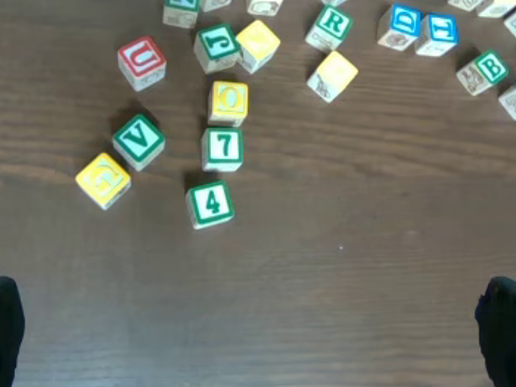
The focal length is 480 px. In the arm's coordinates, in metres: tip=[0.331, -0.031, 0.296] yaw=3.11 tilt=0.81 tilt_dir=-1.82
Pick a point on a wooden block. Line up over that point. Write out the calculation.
Wooden block: at (103, 180)
Where the gripper would land: (157, 299)
Error right in the picture ≈ -0.048 m
Error up in the picture ≈ 0.086 m
Picture right, in the arm's axes = (cos(yaw), sin(yaw)) = (cos(3.11), sin(3.11)) = (-1.000, 0.032)
Picture up, in the arm's axes = (-sin(yaw), cos(yaw)) = (-0.032, -1.000)
Move = error right · picture right + error up · picture up = -0.048 · (-1.000, 0.032) + 0.086 · (-0.032, -1.000) = (0.045, -0.088) m
Goal = tip + move = (0.331, -0.031) + (0.045, -0.088) = (0.376, -0.119) m
Distance to move = √(0.045² + (-0.088)²) = 0.099 m
Lined up before the move (within 0.02 m)? 0.099 ≥ 0.02, so no
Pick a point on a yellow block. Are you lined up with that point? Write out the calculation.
Yellow block: at (229, 91)
Where the gripper would land: (157, 299)
Error right in the picture ≈ 0.047 m
Error up in the picture ≈ 0.167 m
Picture right, in the arm's axes = (cos(yaw), sin(yaw)) = (cos(3.11), sin(3.11)) = (-1.000, 0.032)
Picture up, in the arm's axes = (-sin(yaw), cos(yaw)) = (-0.032, -1.000)
Move = error right · picture right + error up · picture up = 0.047 · (-1.000, 0.032) + 0.167 · (-0.032, -1.000) = (-0.052, -0.165) m
Goal = tip + move = (0.331, -0.031) + (-0.052, -0.165) = (0.279, -0.196) m
Distance to move = √((-0.052)² + (-0.165)²) = 0.173 m
Lined up (within 0.02 m)? 0.173 ≥ 0.02, so no
